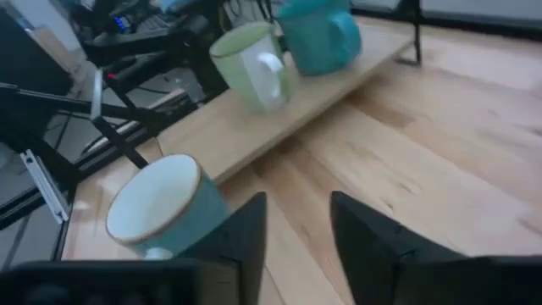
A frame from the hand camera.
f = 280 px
How far away is the teal mug located at [168, 208] from the hand's fingertips, in inches? Just the number. Answer: 5.8
